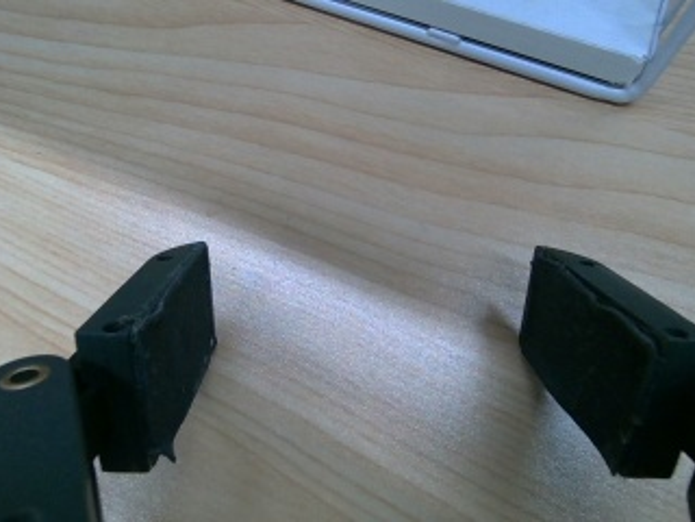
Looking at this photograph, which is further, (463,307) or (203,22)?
(203,22)

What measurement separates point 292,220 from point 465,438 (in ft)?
0.210

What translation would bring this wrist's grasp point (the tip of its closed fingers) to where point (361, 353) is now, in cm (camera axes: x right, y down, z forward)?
(-0.1, 1.4, -0.9)

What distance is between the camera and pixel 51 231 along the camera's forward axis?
0.377 ft

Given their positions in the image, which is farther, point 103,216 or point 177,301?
point 103,216

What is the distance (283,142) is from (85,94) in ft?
0.206

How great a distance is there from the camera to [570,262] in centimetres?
8.4

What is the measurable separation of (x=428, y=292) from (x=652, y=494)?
5.6 centimetres

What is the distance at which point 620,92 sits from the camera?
0.451 feet

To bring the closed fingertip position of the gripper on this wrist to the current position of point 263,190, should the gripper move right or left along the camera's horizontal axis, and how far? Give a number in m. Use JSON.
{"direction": "left", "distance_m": 0.026}

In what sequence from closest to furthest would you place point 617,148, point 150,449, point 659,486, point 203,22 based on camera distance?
point 150,449 < point 659,486 < point 617,148 < point 203,22

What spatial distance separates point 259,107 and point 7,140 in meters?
0.071

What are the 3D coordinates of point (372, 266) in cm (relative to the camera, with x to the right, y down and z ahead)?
(0.6, 0.1, 11.4)

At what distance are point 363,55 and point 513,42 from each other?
0.044 metres

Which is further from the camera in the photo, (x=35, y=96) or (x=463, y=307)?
(x=35, y=96)

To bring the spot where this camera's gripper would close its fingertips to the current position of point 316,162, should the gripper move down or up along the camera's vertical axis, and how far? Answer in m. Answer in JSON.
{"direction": "up", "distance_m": 0.033}

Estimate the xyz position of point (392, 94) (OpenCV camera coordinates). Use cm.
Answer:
(1.3, -5.0, 14.1)

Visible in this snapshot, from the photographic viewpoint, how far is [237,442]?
0.094m

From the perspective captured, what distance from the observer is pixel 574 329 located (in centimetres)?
7.9

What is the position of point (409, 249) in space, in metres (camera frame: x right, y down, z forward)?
(0.015, -0.003, 0.116)

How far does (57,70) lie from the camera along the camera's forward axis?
14.2 centimetres

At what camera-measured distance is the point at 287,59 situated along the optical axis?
0.147m

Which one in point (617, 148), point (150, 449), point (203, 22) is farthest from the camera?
point (203, 22)

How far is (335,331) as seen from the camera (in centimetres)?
10.6

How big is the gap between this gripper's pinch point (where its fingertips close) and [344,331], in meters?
0.013

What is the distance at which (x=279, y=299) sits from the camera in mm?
109
